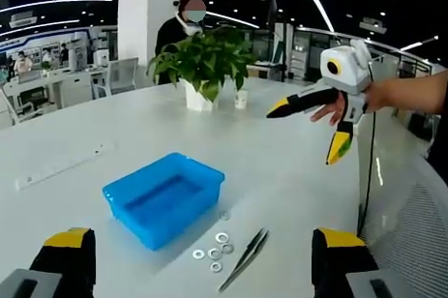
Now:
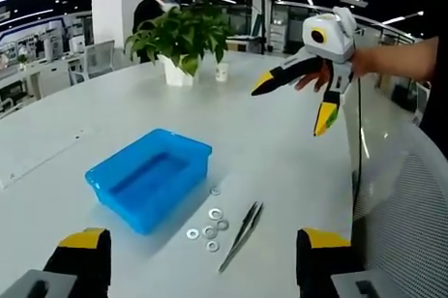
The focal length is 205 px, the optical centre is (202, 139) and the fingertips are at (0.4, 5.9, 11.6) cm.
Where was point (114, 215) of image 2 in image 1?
[126, 229]
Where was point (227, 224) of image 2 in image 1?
[232, 248]
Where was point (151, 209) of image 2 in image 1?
[163, 227]
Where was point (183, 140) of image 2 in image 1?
[198, 166]
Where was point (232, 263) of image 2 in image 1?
[233, 284]
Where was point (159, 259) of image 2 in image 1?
[165, 274]
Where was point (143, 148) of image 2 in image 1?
[160, 169]
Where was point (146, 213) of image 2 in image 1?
[157, 230]
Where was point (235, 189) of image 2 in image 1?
[244, 215]
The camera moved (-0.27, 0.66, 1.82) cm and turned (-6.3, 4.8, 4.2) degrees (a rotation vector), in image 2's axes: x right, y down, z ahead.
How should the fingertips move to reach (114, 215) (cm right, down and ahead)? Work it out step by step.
Match in image 1: (126, 229)
Lens distortion: too large to triangulate
Depth by eye: about 26.2 cm
Right of the camera: about -12.6 cm
Down from the camera: about 10.9 cm
From the fingertips = (right, down, depth) - fingertips = (-12.6, 10.9, 26.2) - (0.4, 5.9, 11.6) = (-13.0, 5.0, 14.6) cm
Between the fingers? no
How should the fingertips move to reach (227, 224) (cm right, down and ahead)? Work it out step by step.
Match in image 1: (232, 248)
Lens distortion: too large to triangulate
Depth by eye: about 25.5 cm
Right of the camera: about 3.4 cm
Down from the camera: about 11.4 cm
From the fingertips = (right, down, depth) - fingertips = (3.4, 11.4, 25.5) - (0.4, 5.9, 11.6) = (3.0, 5.5, 13.9) cm
Between the fingers? no
